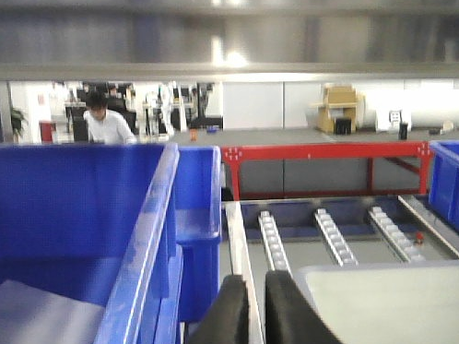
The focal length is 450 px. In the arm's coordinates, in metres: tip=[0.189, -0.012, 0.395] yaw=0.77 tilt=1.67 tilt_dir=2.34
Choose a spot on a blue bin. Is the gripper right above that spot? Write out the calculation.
Blue bin: at (145, 266)
Where the gripper would land: below the picture
Gap right in the picture ≈ -0.068 m
Gap up in the picture ≈ 0.172 m
Picture right, in the arm's axes = (cos(yaw), sin(yaw)) = (cos(0.77), sin(0.77)) = (0.718, 0.696)
Picture up, in the arm's axes = (-sin(yaw), cos(yaw)) = (-0.696, 0.718)
Move = gap right × picture right + gap up × picture up = -0.068 × (0.718, 0.696) + 0.172 × (-0.696, 0.718) = (-0.169, 0.076) m
Goal = tip + move = (0.189, -0.012) + (-0.169, 0.076) = (0.020, 0.064) m
Distance to move = √((-0.169)² + 0.076²) = 0.185 m
Lined up (within 0.02 m)? 0.185 ≥ 0.02, so no
